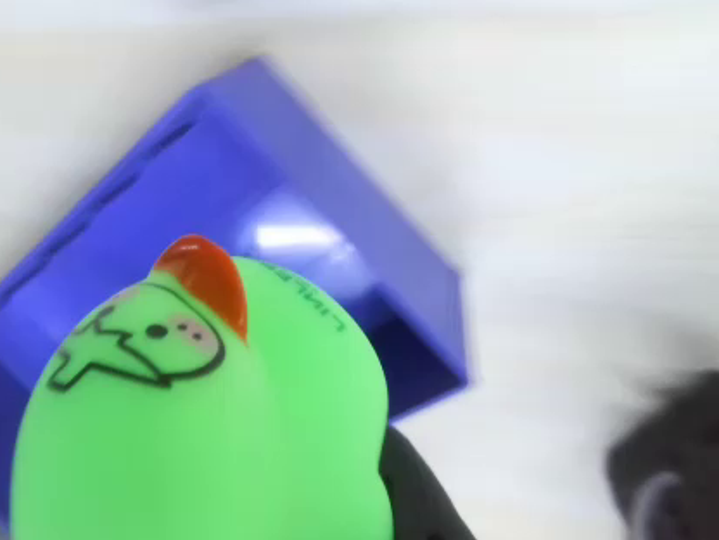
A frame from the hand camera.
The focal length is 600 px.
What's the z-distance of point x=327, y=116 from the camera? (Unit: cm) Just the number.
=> 21.5
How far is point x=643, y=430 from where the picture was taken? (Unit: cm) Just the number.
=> 23.0
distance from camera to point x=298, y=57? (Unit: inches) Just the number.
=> 8.3
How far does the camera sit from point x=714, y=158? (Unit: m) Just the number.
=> 0.205
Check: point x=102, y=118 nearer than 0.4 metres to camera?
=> yes
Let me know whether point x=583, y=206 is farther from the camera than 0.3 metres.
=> no
